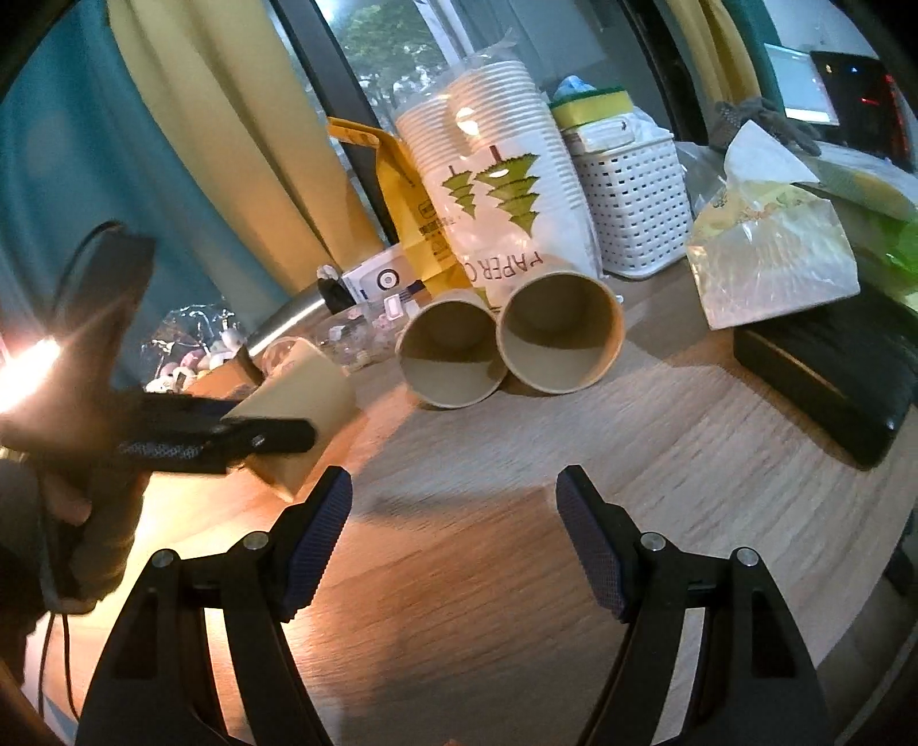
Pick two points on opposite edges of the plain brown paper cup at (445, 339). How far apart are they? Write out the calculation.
Physical size ≈ 7.2 cm
Opposite edges: (431, 303), (471, 404)
Size in the image = sqrt((471 - 431)^2 + (404 - 303)^2) = 109 px
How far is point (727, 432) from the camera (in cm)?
12.7
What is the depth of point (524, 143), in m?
0.205
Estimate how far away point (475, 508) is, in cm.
16.5
